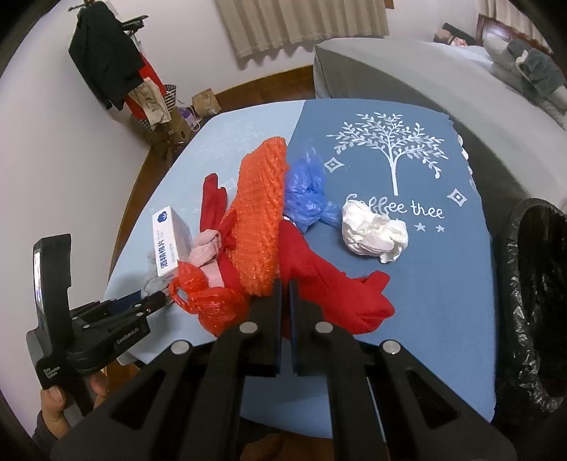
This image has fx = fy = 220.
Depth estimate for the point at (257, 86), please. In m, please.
1.755 meters.
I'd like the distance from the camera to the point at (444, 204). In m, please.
0.227 meters.
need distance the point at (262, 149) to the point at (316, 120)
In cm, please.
24.6 centimeters.
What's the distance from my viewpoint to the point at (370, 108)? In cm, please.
37.2 centimeters.
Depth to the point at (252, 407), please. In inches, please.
6.4 inches.
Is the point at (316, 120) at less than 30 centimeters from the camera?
No.
